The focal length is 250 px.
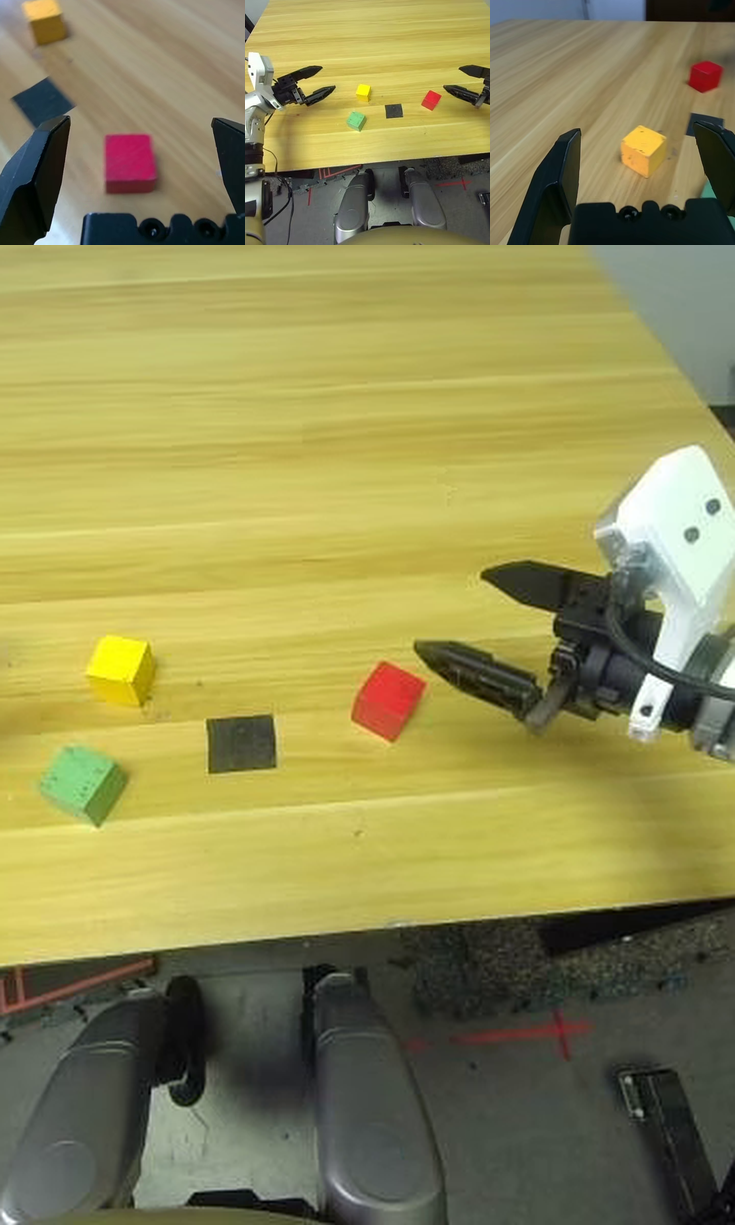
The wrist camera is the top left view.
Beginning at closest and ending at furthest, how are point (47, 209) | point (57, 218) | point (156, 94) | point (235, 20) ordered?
point (47, 209) → point (57, 218) → point (156, 94) → point (235, 20)

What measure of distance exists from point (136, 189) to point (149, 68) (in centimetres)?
15.2

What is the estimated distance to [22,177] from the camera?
0.079 metres

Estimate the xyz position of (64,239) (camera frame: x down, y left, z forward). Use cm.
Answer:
(9.1, 4.5, 19.8)

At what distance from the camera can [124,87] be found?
0.936 feet

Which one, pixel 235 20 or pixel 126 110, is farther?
pixel 235 20

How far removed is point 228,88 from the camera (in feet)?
0.954

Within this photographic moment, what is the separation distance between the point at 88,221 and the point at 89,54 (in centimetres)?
27.4

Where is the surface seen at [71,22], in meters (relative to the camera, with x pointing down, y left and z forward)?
(-0.140, 0.071, 0.344)

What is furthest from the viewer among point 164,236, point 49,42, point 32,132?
point 49,42

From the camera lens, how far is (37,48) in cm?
31.4

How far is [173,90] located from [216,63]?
7.4 centimetres

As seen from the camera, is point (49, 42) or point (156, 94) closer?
point (156, 94)

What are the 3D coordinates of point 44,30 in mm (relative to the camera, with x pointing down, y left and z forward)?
(-112, 94, 301)

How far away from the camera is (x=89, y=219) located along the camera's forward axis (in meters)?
0.063

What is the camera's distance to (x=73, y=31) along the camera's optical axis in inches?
13.13

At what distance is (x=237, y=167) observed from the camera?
10.4 centimetres

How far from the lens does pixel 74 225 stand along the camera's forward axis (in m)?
0.204

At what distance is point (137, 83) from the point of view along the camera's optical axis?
0.290 meters

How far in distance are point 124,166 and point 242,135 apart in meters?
0.111

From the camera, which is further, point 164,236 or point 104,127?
point 104,127

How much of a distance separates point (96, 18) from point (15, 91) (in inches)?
6.20

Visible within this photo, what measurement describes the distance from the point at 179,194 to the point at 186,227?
16.7 cm
